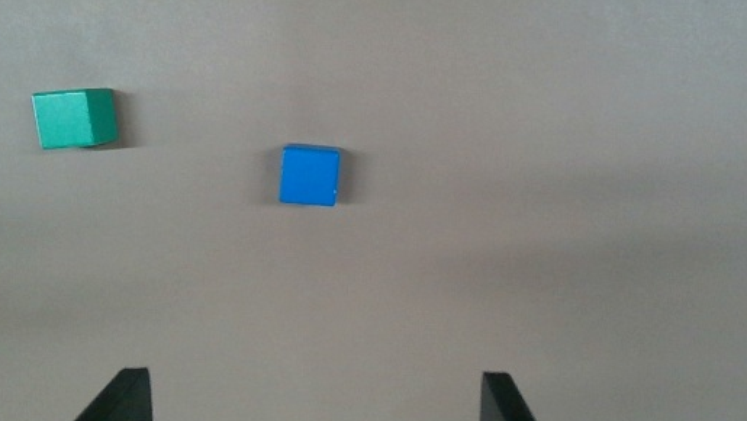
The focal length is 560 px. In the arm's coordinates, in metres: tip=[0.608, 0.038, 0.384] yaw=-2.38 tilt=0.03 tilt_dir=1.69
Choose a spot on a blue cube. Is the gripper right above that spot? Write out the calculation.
Blue cube: pixel (309, 174)
Going straight down, the gripper lands at: (350, 188)
Error right in the image ≈ -0.034 m
Error up in the image ≈ 0.020 m
Image right, in the arm's axes = (cos(yaw), sin(yaw)) = (cos(-2.38), sin(-2.38)) = (-0.724, -0.690)
Image up, in the arm's axes = (-sin(yaw), cos(yaw)) = (0.690, -0.724)
Move = error right × image right + error up × image up = -0.034 × (-0.724, -0.690) + 0.020 × (0.690, -0.724) = (0.038, 0.009) m
Target = tip + move = (0.608, 0.038) + (0.038, 0.009) = (0.646, 0.047) m
Length of the move = √(0.038² + 0.009²) = 0.039 m
Lined up (within 0.02 m)? 0.039 ≥ 0.02, so no
